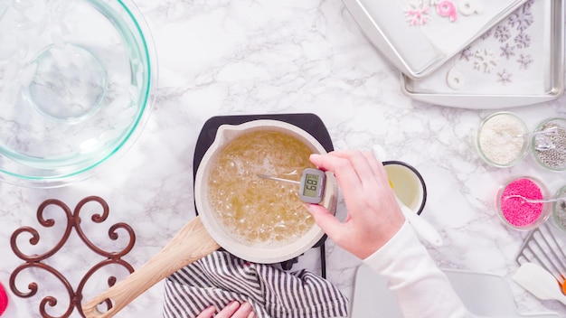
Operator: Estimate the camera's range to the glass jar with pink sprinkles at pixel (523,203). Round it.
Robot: Approximately 1.10 m
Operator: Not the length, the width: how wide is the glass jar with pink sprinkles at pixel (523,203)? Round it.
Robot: Approximately 0.07 m
